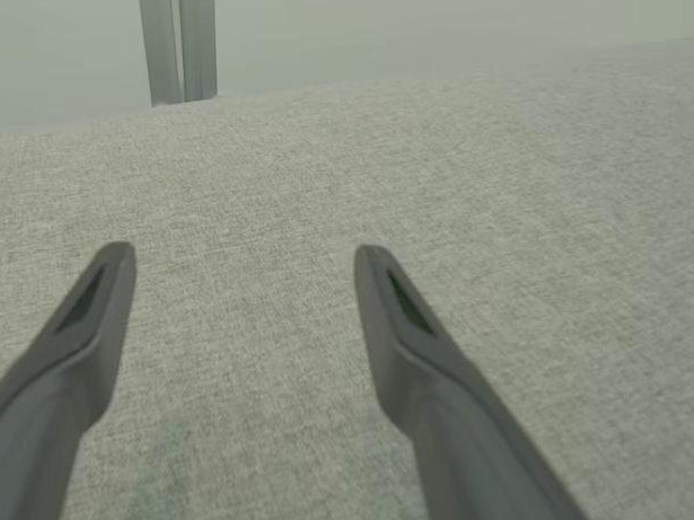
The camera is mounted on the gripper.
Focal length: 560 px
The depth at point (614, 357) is 16 cm.
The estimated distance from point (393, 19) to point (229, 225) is 54 cm.
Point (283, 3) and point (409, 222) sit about 47 cm from each other.
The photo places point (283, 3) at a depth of 57 cm.
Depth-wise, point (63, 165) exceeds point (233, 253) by 4 cm.
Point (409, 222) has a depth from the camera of 20 cm.
